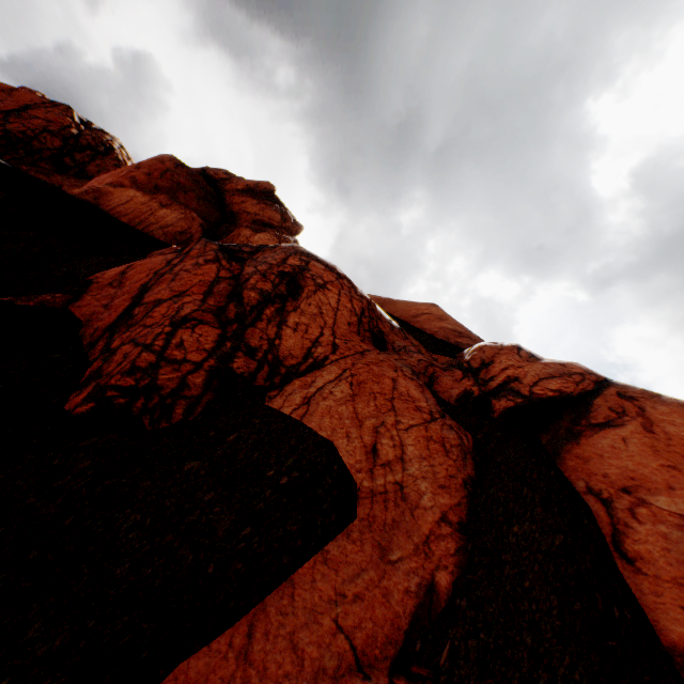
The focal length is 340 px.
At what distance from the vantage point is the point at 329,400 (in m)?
5.05

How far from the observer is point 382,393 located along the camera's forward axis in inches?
205

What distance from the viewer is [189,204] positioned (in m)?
20.0

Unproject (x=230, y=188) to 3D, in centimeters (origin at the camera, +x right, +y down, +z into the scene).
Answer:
(-704, -967, 2156)

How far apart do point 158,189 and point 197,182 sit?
2301 mm

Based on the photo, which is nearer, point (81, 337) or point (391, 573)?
point (391, 573)

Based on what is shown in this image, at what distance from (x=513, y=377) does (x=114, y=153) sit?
4219 centimetres

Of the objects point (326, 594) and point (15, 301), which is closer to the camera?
point (326, 594)

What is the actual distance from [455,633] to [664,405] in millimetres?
5097

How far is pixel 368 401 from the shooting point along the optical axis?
5098 mm

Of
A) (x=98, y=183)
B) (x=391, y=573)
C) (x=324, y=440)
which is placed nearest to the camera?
(x=391, y=573)

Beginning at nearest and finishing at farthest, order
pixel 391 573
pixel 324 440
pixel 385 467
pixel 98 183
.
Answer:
pixel 391 573
pixel 385 467
pixel 324 440
pixel 98 183

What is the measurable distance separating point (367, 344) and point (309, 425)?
6.89 ft

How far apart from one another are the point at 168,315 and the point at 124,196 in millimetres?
16946

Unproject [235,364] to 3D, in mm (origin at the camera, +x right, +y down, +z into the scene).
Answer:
(-1573, 340, 5059)

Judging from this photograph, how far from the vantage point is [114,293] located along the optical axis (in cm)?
664

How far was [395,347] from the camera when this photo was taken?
22.4 feet

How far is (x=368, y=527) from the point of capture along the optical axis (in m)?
3.60

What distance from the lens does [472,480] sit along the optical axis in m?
4.43

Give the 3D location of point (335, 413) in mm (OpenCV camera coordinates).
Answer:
(-99, 1016, 4891)

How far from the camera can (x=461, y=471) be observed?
4324mm

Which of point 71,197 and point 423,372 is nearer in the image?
point 423,372

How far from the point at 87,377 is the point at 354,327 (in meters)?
4.19
